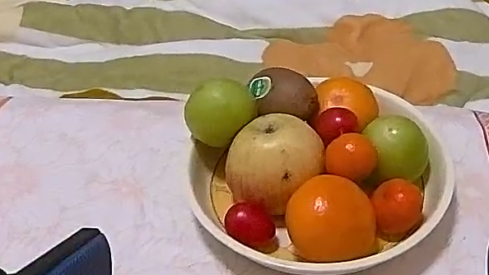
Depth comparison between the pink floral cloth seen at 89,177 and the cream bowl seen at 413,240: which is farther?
The pink floral cloth sits farther back.
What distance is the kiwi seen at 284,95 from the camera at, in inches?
Maybe 18.3 inches.
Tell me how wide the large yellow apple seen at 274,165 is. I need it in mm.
Just about 76 millimeters.
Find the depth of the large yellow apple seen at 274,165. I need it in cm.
About 41.3 centimeters.
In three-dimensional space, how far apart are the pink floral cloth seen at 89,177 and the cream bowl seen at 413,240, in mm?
Close to 263 millimeters.
